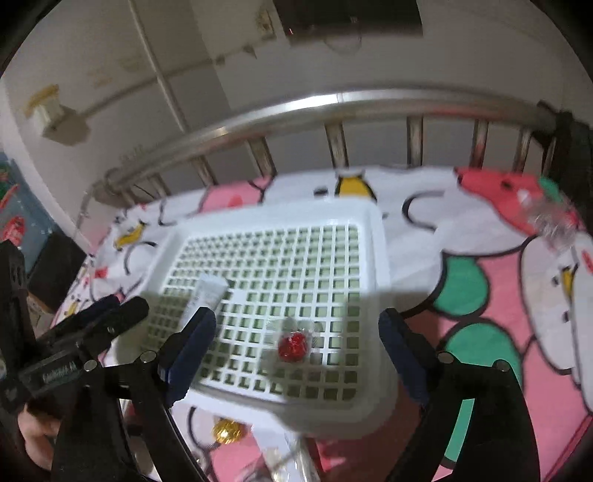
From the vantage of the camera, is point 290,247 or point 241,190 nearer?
point 290,247

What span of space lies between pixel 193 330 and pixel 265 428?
0.11 metres

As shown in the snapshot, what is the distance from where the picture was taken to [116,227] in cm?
48.1

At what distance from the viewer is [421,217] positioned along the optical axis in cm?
26.2

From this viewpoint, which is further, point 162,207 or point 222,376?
point 162,207

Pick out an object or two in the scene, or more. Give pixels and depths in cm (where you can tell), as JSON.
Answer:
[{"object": "gold-wrapped candy", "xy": [228, 430], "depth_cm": 14.6}, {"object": "clear crinkled wrapper", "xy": [552, 219]}, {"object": "metal bed rail", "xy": [334, 104], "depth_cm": 29.6}, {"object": "white lattice basket", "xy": [378, 260], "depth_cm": 20.6}, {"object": "white snack stick", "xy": [208, 293], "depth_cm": 24.6}]

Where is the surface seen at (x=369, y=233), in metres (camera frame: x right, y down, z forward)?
(0.083, -0.016, 0.242)

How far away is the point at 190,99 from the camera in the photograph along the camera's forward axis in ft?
2.88

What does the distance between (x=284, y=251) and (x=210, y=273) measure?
102 millimetres

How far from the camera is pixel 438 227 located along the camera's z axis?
243 mm

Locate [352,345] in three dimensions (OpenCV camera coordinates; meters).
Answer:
(0.050, 0.085, 0.182)

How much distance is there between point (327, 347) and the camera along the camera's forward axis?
0.19 meters

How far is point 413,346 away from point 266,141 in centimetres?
39.2

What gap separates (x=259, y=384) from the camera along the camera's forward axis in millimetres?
175

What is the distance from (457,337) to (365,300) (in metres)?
0.10

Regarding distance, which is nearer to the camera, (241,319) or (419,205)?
(241,319)

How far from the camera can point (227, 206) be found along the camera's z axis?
1.309 ft

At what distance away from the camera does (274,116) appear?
0.32m
